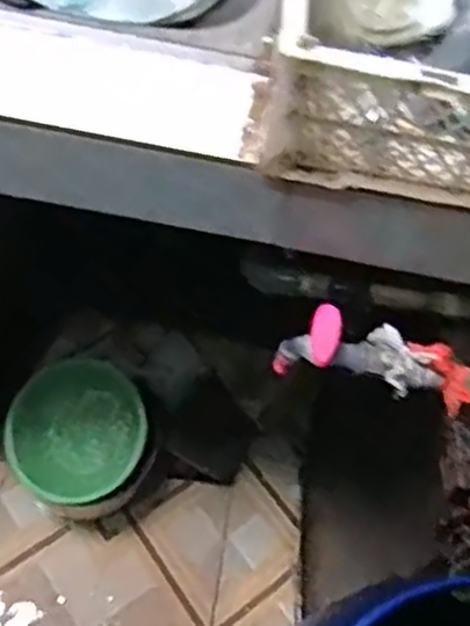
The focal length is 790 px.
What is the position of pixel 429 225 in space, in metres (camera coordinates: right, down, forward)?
(0.171, -0.077, 0.682)

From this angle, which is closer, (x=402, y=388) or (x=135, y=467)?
(x=402, y=388)

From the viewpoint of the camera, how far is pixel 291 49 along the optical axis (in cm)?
54.6

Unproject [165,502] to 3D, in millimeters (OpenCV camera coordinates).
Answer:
(-123, 337, 1422)

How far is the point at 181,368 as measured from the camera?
62.78 inches

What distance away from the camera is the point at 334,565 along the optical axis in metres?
1.319

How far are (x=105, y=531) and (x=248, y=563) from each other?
0.257 metres

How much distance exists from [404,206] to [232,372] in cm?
96.3

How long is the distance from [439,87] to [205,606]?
105.6cm

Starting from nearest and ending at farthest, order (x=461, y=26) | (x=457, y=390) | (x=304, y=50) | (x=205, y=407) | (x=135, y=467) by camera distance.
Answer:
(x=304, y=50)
(x=461, y=26)
(x=457, y=390)
(x=135, y=467)
(x=205, y=407)

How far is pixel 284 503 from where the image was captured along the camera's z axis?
1445 millimetres

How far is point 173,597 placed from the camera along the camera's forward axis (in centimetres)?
134.7

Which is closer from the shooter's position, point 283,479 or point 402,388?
point 402,388

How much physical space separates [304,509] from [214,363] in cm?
34.4

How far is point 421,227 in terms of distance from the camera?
2.240 ft

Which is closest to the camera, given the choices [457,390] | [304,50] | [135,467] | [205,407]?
[304,50]

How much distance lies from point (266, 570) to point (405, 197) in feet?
3.027

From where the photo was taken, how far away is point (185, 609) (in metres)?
1.345

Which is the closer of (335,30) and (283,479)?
(335,30)

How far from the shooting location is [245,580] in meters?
1.383

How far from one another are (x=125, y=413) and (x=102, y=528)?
22.6cm

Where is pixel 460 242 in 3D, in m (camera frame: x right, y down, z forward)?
(0.201, -0.063, 0.694)

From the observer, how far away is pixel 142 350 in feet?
5.220
